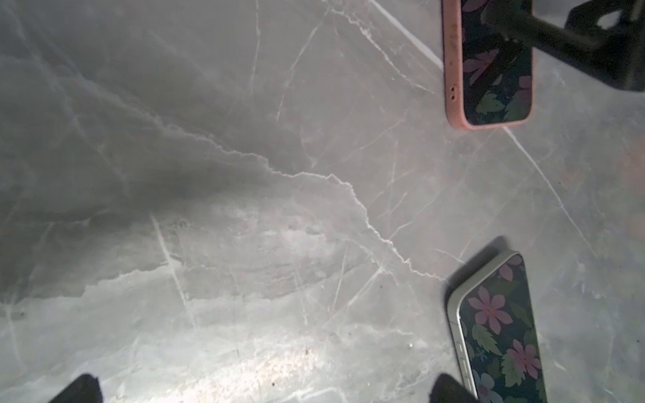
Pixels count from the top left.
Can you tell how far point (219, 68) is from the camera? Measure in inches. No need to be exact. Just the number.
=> 6
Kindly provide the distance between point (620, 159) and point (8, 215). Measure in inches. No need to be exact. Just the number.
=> 18
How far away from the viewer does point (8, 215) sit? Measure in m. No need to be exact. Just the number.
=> 0.10
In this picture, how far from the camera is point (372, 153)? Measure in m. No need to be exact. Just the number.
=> 0.19
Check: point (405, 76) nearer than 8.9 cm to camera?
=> no
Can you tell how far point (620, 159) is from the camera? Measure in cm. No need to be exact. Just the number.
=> 36
